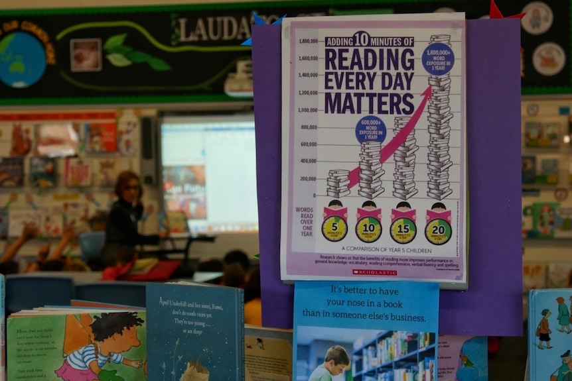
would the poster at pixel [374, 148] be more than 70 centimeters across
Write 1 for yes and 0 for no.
0

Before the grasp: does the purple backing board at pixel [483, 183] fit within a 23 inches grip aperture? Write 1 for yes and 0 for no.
1

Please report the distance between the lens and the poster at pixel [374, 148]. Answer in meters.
1.612 meters

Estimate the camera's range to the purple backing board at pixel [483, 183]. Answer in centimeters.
161.3 centimeters

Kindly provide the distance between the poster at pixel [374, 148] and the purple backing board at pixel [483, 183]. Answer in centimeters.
18.2 centimeters

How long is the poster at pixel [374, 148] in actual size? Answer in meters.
0.417 meters

